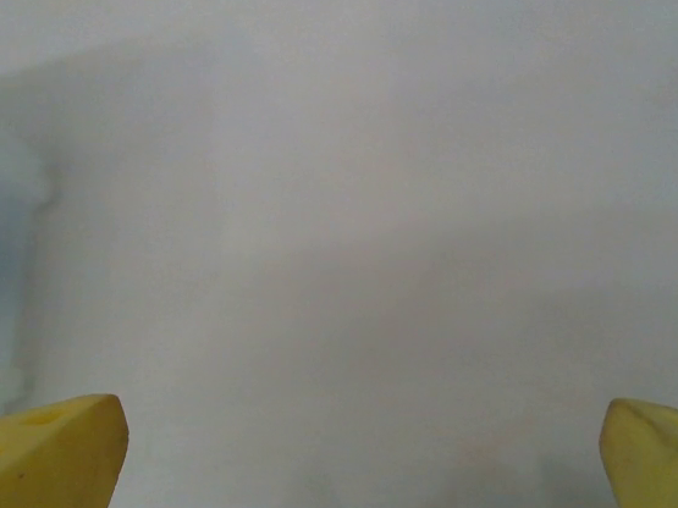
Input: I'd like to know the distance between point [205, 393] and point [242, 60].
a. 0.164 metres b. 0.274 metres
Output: a
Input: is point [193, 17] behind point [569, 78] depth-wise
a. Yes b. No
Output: a
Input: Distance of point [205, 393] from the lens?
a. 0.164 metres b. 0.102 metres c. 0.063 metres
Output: a
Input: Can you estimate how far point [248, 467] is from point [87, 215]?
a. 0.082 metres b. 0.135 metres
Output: b
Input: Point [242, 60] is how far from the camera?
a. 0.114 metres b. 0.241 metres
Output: b
